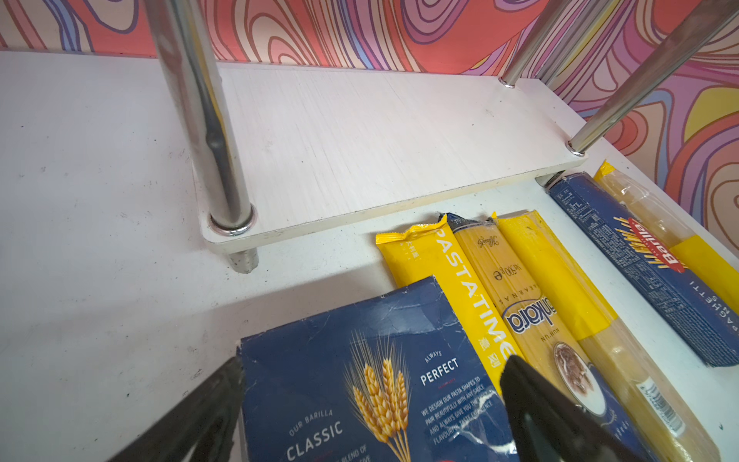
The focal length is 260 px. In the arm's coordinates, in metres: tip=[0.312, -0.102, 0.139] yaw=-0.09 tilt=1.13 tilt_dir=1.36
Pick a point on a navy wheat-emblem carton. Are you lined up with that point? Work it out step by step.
Navy wheat-emblem carton: at (368, 380)
Where the gripper would land, going straight down: (342, 398)
Offset right in the image ≈ 0.014 m
Offset up in the image ≈ 0.008 m
Image right, in the arm's axes = (cos(yaw), sin(yaw)) = (cos(-0.09), sin(-0.09)) = (0.996, -0.090)
Image up, in the arm's axes = (-sin(yaw), cos(yaw)) = (0.090, 0.996)
Move = offset right × image right + offset up × image up = 0.014 × (0.996, -0.090) + 0.008 × (0.090, 0.996) = (0.015, 0.007) m
New position = tip + move = (0.312, -0.102) + (0.015, 0.007) = (0.327, -0.095) m
Length of the move = √(0.015² + 0.007²) = 0.017 m
Lined up (within 0.02 m)? 0.017 < 0.02, so yes
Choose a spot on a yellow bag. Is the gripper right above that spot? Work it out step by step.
Yellow bag: at (422, 252)
Where the gripper would land, going straight down: (342, 398)
Offset right in the image ≈ 0.078 m
Offset up in the image ≈ 0.119 m
Image right, in the arm's axes = (cos(yaw), sin(yaw)) = (cos(-0.09), sin(-0.09)) = (0.996, -0.090)
Image up, in the arm's axes = (-sin(yaw), cos(yaw)) = (0.090, 0.996)
Move = offset right × image right + offset up × image up = 0.078 × (0.996, -0.090) + 0.119 × (0.090, 0.996) = (0.088, 0.112) m
New position = tip + move = (0.312, -0.102) + (0.088, 0.112) = (0.400, 0.010) m
Length of the move = √(0.088² + 0.112²) = 0.142 m
Lined up (within 0.02 m)? 0.142 ≥ 0.02, so no
